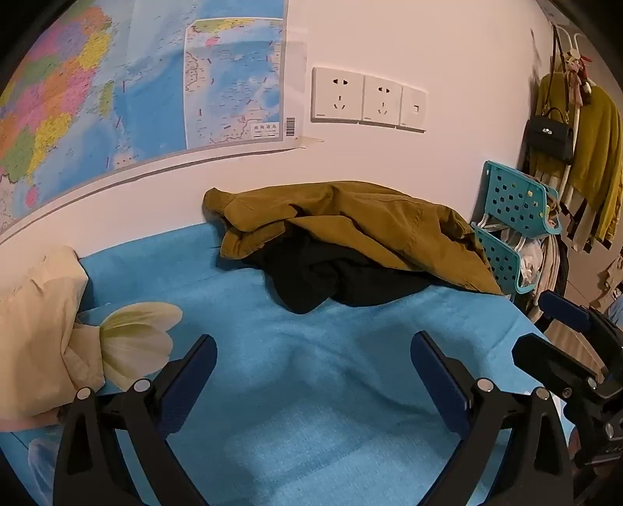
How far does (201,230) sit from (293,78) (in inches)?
10.45

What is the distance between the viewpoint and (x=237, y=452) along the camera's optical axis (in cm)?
13.8

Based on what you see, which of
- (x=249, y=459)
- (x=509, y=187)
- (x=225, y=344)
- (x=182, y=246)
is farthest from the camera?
(x=509, y=187)

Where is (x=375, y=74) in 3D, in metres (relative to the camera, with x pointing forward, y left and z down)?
(0.288, -0.104, -0.317)

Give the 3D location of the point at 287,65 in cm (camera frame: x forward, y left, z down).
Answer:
(24.1, 3.5, -27.8)

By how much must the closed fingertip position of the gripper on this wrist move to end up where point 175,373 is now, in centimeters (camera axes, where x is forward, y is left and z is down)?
(-5.4, 5.4, 0.7)

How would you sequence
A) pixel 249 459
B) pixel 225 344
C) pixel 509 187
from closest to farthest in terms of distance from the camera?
pixel 249 459 < pixel 225 344 < pixel 509 187

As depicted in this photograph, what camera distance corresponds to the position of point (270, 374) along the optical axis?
0.20 m

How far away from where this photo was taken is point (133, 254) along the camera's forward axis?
11.75 inches

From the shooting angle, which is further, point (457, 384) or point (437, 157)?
point (437, 157)

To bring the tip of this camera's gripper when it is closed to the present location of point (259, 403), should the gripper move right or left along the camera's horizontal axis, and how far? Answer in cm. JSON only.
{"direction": "left", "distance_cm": 4.5}

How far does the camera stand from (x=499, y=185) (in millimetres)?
502

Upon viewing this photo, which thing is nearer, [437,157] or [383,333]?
[383,333]

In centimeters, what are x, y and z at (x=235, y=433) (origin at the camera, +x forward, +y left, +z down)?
(15.2, 6.2, 13.4)

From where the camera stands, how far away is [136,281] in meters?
0.30

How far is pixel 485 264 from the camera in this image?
298 mm

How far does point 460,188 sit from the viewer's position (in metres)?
0.54

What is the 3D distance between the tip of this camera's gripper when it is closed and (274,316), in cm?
13.9

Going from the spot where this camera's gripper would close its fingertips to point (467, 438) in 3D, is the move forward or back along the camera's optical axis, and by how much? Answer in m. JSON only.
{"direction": "back", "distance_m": 0.084}

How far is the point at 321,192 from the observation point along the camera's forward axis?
27.0 centimetres

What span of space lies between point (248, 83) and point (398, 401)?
1.321 feet

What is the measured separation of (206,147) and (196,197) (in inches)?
3.10

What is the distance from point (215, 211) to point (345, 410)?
28.5cm

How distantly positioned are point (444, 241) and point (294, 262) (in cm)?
19.1

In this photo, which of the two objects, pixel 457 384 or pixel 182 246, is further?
pixel 182 246

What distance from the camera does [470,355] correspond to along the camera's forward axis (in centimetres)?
21.2

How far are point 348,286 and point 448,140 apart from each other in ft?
1.45
